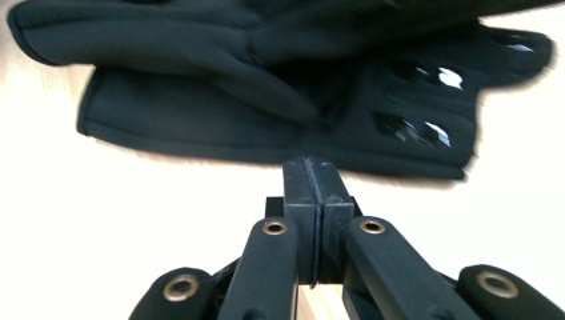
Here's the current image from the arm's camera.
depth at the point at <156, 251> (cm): 13
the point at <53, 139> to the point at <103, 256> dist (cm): 7
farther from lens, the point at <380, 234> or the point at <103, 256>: point at <103, 256>
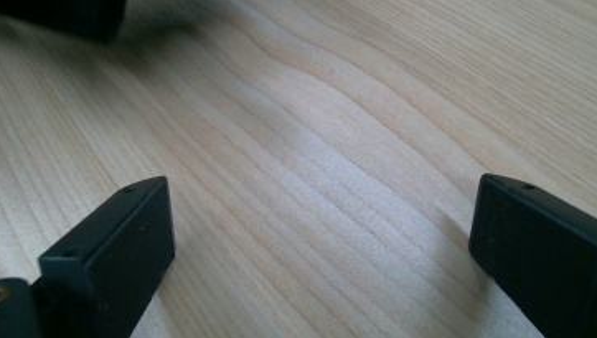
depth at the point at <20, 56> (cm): 13
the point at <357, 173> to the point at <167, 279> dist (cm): 6
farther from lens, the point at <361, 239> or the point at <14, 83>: point at <14, 83>
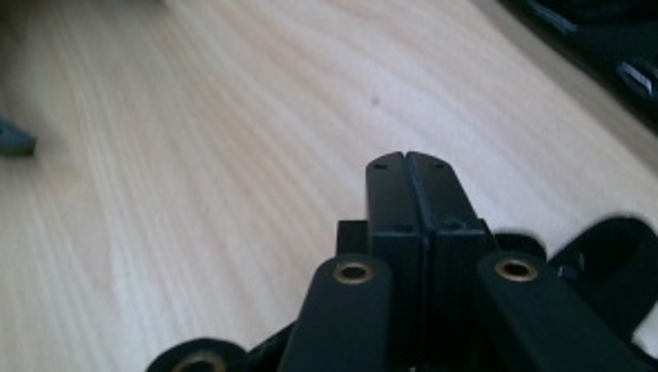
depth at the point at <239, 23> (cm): 22
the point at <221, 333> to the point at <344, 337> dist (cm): 10
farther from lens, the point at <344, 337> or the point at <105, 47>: point at <105, 47>
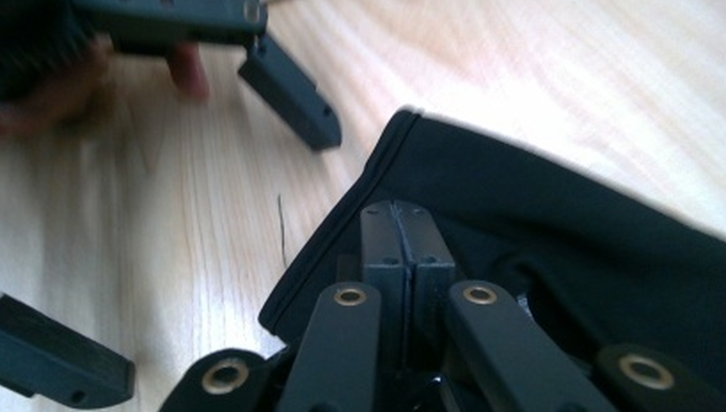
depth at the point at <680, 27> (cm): 16
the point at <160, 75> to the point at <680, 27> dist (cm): 22
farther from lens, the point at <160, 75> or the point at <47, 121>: point at <160, 75>
